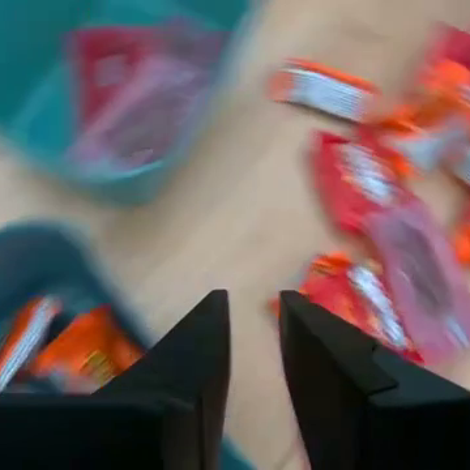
Which half of a mirrored copy of this photo contains the red packet @ (x=417, y=278), right or left?
left
Suppose you trimmed away the left half of the picture. Would most of the dark teal bin @ (x=1, y=65) remain?
no
